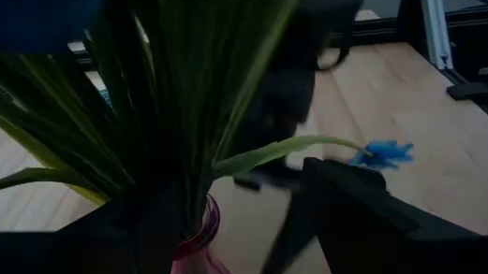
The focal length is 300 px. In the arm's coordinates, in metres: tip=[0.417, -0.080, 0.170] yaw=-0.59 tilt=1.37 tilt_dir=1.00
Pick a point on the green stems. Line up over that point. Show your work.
Green stems: at (170, 109)
Spot straight below the gripper: (247, 173)
Gap right in the image ≈ -0.021 m
Gap up in the image ≈ -0.005 m, after correcting for the viewing angle (in raw pixels, the point is above the landing spot)
Image right, in the arm's axes = (cos(yaw), sin(yaw)) = (cos(-0.59), sin(-0.59)) = (0.831, -0.556)
Image up, in the arm's axes = (-sin(yaw), cos(yaw)) = (0.556, 0.831)
Move = gap right × image right + gap up × image up = -0.021 × (0.831, -0.556) + (-0.005) × (0.556, 0.831) = (-0.020, 0.008) m
New position = tip + move = (0.417, -0.080) + (-0.020, 0.008) = (0.397, -0.072) m
Distance to move = √((-0.020)² + 0.008²) = 0.022 m
Lined up already (within 0.02 m)? 0.022 ≥ 0.02, so no
